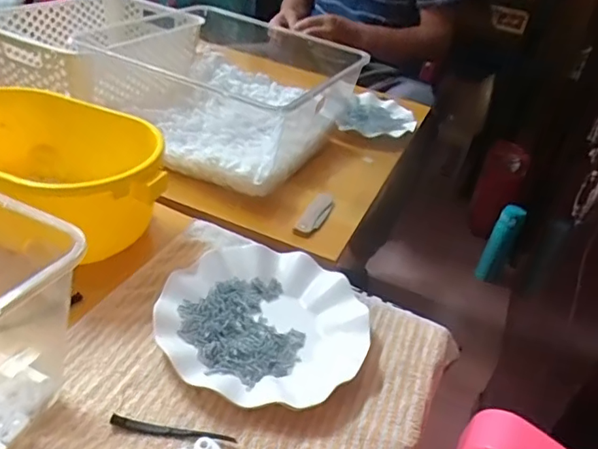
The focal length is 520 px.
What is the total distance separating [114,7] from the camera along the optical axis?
36.11 inches

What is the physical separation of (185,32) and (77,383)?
2.028ft

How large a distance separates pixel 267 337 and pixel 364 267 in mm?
975

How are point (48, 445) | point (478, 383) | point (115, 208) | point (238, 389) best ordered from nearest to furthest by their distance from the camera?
point (48, 445)
point (238, 389)
point (115, 208)
point (478, 383)

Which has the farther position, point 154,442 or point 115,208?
point 115,208

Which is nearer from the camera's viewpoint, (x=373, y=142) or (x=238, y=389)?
(x=238, y=389)

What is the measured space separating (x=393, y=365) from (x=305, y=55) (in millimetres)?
893

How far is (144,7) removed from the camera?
0.922 meters

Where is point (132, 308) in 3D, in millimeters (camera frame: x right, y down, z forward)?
(-148, 75, 466)

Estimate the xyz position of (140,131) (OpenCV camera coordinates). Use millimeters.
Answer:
(-167, -99, 552)

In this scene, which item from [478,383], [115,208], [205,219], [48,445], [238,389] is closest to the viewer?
[48,445]

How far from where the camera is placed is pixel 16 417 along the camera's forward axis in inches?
13.76

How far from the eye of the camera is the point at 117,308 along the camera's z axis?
0.464m

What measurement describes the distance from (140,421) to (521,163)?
164.9 cm

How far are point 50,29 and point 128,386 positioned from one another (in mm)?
668

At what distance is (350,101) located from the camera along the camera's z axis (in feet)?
3.301

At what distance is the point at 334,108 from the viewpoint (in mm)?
856

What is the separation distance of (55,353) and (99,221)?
11.9 centimetres

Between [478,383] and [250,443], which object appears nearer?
[250,443]

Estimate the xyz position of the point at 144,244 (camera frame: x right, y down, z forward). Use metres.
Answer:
(-0.168, 0.022, 0.568)

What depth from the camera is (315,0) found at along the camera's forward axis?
1.355 metres

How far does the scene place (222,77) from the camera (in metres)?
0.825

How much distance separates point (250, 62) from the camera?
1.130 meters
